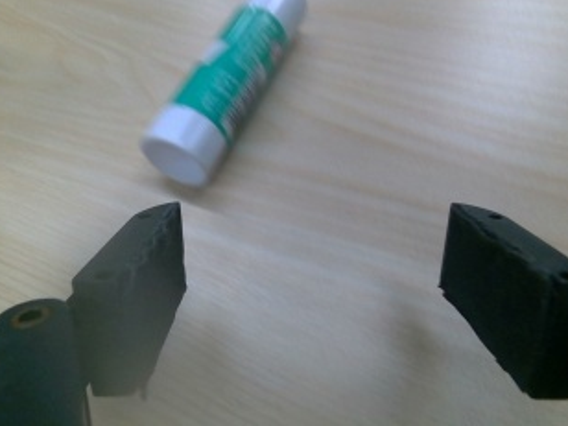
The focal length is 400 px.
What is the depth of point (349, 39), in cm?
18.7
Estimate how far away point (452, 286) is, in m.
0.092
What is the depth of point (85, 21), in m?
0.199
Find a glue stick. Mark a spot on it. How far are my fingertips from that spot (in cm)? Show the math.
Where the fingertips would meet: pixel (309, 227), depth ≈ 11.2 cm
Glue stick: pixel (190, 135), depth ≈ 13.1 cm
Ahead = object depth - fingertip depth = 13.1 - 11.2 = 1.9 cm
Right of the fingertips ≈ -3.7 cm
Down from the fingertips ≈ -2.9 cm
Straight-line distance = √(ahead² + right² + down²) = √(1.9² + (-3.7)² + (-2.9)²) = 5.1 cm
